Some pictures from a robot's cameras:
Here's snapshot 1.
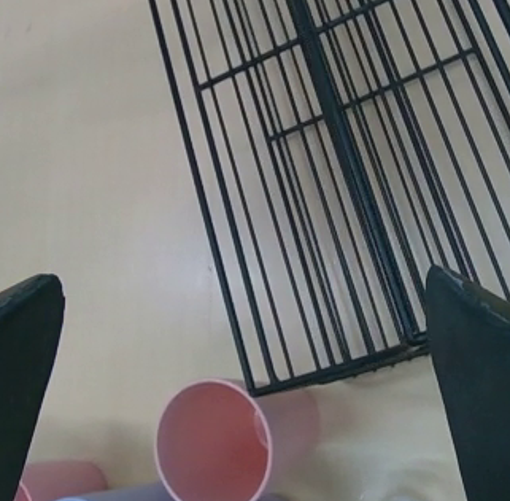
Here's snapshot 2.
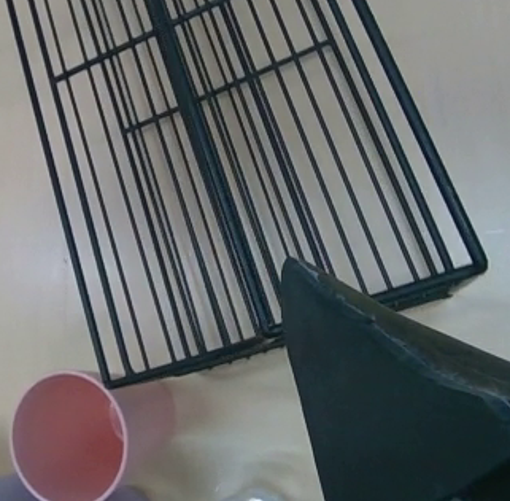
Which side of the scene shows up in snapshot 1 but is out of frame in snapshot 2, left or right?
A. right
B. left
B
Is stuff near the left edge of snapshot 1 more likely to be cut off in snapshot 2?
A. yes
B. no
A
